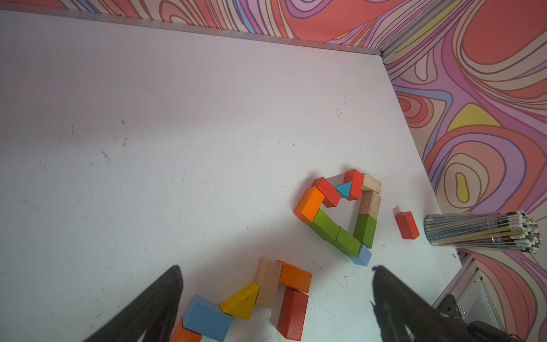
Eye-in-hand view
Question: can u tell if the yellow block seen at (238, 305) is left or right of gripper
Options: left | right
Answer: left

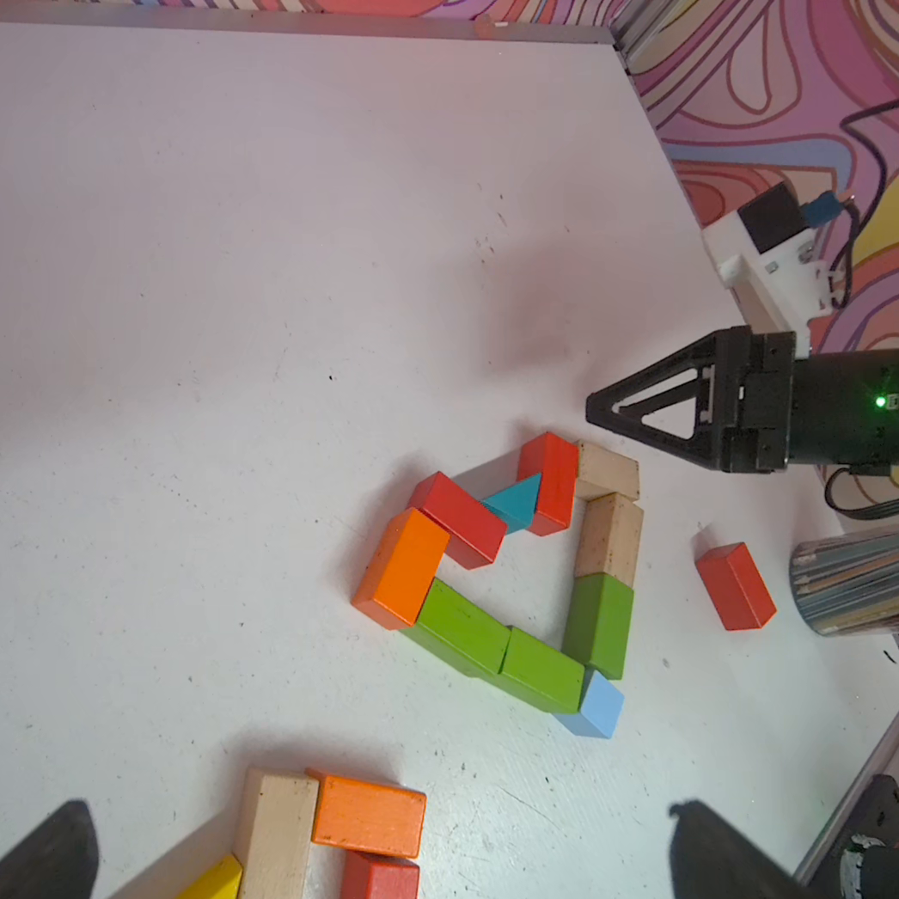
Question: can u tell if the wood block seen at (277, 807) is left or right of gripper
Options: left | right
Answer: left

